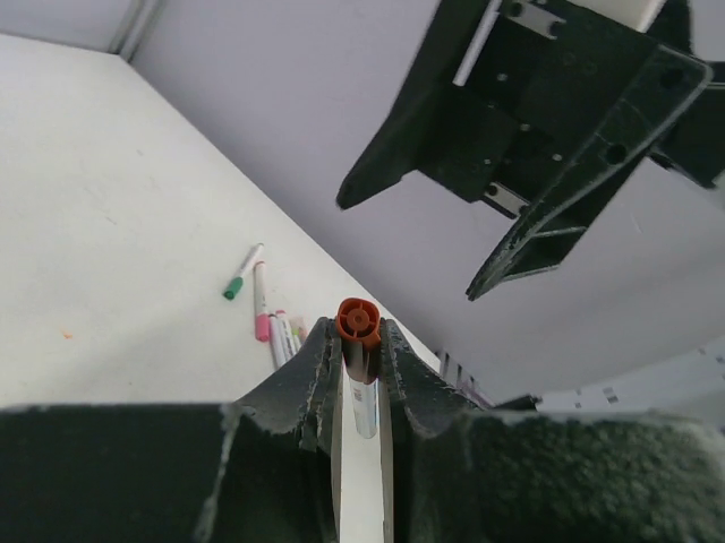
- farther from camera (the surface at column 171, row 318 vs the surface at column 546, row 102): the surface at column 171, row 318
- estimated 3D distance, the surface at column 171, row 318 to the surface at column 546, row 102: 0.345 metres
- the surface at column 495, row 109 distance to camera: 0.217 metres
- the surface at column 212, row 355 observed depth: 0.402 metres
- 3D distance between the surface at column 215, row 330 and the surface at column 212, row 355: 0.031 metres
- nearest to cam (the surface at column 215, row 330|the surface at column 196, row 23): the surface at column 215, row 330
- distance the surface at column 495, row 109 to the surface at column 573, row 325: 0.559 metres
